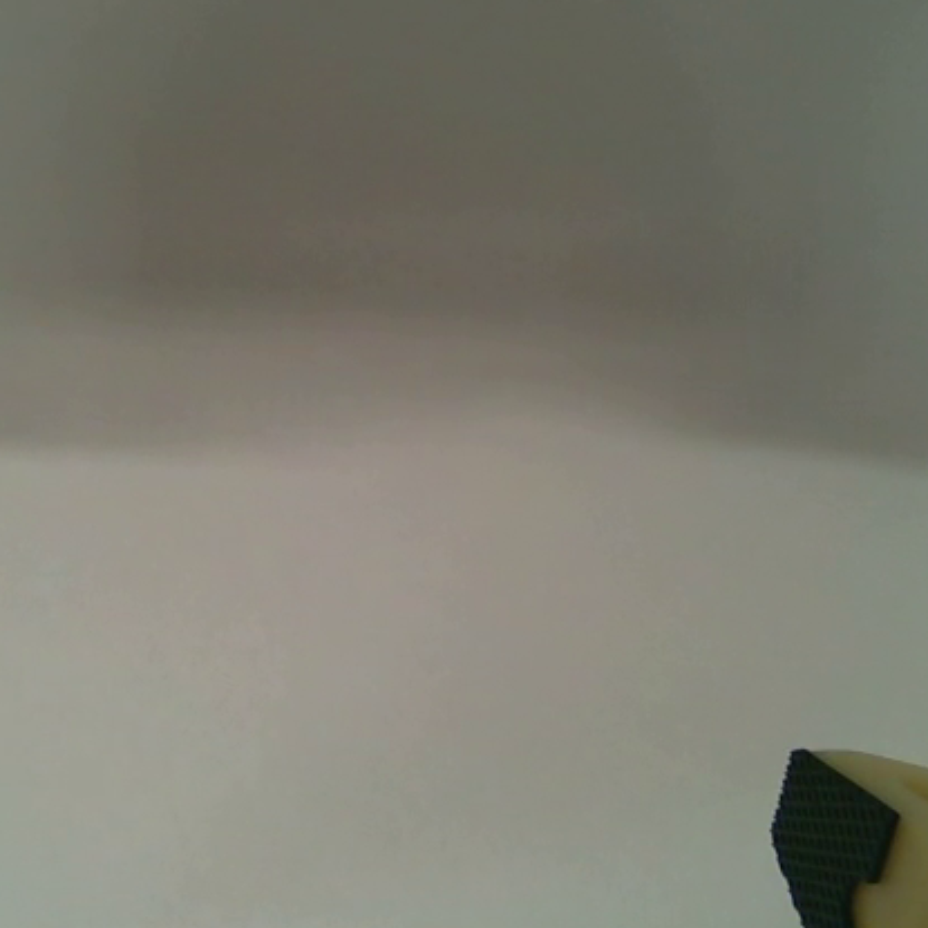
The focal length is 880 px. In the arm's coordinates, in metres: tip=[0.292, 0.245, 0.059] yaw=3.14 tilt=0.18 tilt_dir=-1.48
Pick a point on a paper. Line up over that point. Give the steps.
Paper: at (410, 394)
Where the gripper would land: (361, 597)
Gap right in the picture ≈ 0.007 m
Gap up in the picture ≈ 0.034 m
Picture right, in the arm's axes = (cos(yaw), sin(yaw)) = (cos(3.14), sin(3.14)) = (-1.000, 0.002)
Picture up, in the arm's axes = (-sin(yaw), cos(yaw)) = (-0.002, -1.000)
Move = gap right × picture right + gap up × picture up = 0.007 × (-1.000, 0.002) + 0.034 × (-0.002, -1.000) = (-0.007, -0.034) m
Goal = tip + move = (0.292, 0.245) + (-0.007, -0.034) = (0.285, 0.211) m
Length of the move = √((-0.007)² + (-0.034)²) = 0.035 m
Lined up before moving (within 0.02 m)? 0.035 ≥ 0.02, so no
